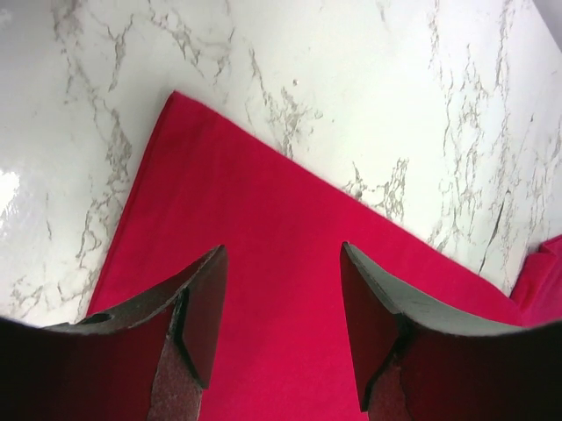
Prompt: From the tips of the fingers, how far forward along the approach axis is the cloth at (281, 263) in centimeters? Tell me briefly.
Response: Approx. 3 cm.

